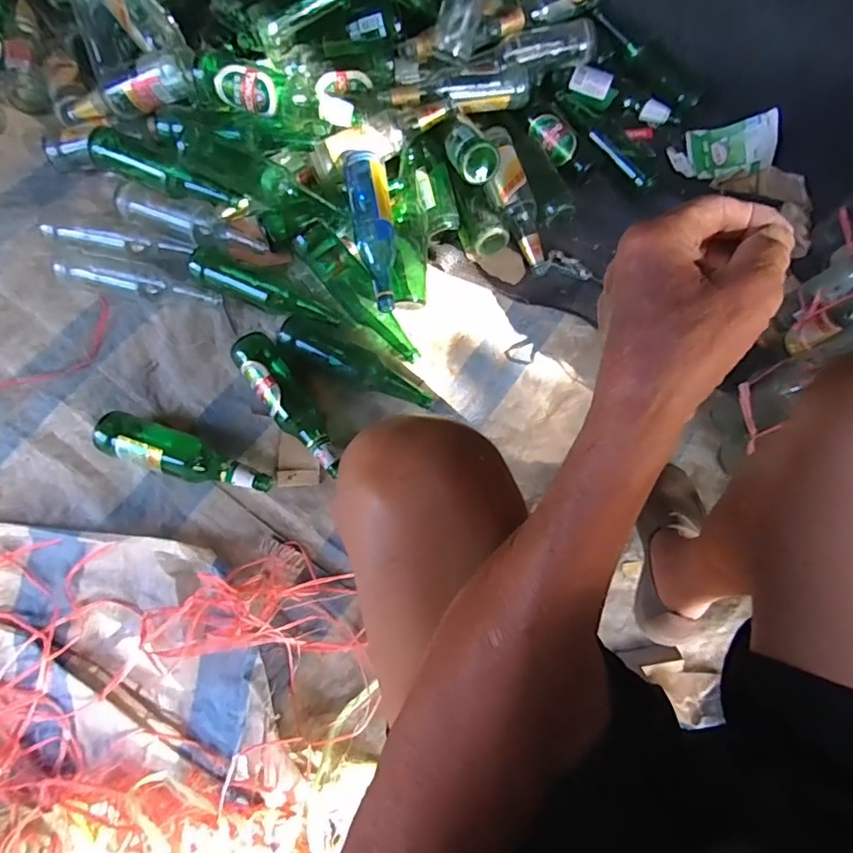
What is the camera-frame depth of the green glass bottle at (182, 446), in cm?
77.7
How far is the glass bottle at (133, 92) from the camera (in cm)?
88.0
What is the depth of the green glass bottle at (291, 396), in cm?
80.5
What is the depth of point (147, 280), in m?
0.842
